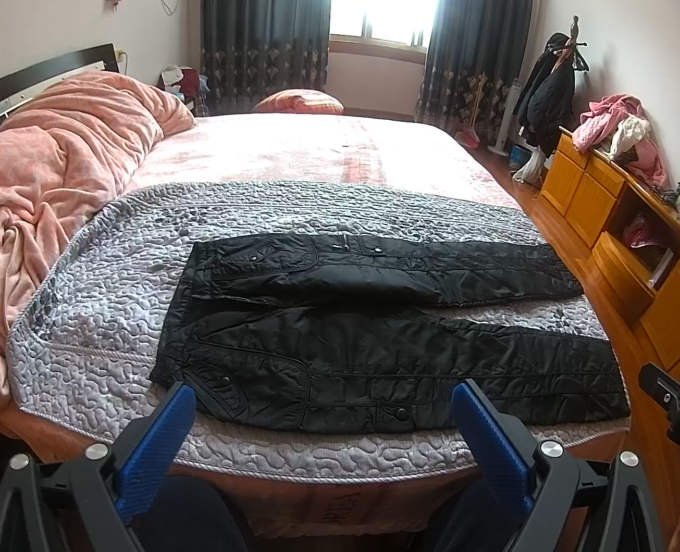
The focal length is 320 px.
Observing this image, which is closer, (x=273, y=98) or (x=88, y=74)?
(x=88, y=74)

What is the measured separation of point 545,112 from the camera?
6.090 feet

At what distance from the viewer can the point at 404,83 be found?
9.205 feet

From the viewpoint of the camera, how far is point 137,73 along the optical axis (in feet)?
5.315

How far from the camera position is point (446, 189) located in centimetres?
99.2

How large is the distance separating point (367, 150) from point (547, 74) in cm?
207.5

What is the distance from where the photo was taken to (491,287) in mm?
616

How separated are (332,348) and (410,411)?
15.3 centimetres

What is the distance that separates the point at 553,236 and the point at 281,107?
6.435 ft

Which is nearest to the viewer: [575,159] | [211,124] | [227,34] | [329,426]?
[329,426]

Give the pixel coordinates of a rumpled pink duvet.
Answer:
(36, 186)

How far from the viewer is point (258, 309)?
51.6 cm

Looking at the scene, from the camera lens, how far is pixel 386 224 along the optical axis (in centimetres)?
77.0

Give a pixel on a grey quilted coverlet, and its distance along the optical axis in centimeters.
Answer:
[126, 271], 56.1 centimeters

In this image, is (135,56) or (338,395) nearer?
(338,395)

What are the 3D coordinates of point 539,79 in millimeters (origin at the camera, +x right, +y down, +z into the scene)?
(1640, -1615, 1869)

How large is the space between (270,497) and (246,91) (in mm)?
3301

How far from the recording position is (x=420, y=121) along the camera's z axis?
2.988m

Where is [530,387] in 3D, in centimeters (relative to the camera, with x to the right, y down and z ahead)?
(33.2, 18.7, 45.8)

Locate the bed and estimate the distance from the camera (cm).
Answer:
(312, 155), 108.0 cm
